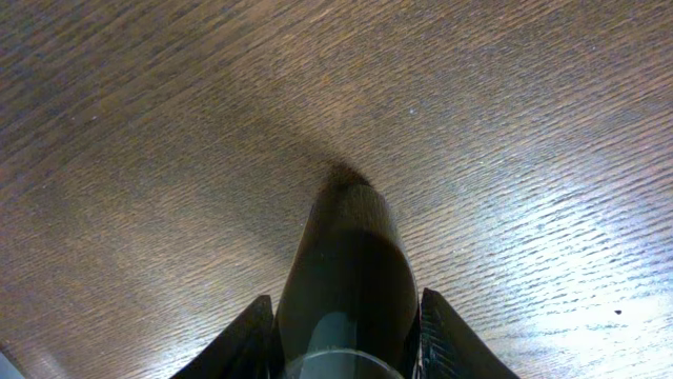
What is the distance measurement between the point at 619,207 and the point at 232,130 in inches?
6.01

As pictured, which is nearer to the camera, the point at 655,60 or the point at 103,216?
the point at 655,60

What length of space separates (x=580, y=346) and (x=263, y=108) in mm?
170

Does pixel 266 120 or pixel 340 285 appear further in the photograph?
pixel 266 120

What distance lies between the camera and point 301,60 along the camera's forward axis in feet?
0.40

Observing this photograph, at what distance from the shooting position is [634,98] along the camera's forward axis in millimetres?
119

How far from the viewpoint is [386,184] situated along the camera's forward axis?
0.13m

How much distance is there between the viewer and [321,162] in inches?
5.24

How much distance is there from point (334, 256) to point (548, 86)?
0.323 feet

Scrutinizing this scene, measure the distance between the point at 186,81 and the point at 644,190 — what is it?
0.583 ft

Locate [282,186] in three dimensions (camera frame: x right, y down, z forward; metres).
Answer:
(-0.020, -0.001, 0.137)

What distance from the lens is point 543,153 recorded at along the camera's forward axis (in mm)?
127

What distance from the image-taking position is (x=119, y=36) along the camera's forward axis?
0.408 ft

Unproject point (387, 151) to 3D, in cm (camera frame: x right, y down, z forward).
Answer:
(2.1, -1.4, 13.0)

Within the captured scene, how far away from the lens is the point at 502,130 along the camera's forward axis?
0.12m

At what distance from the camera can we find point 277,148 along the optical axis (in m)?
0.13

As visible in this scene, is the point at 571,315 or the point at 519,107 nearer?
the point at 519,107

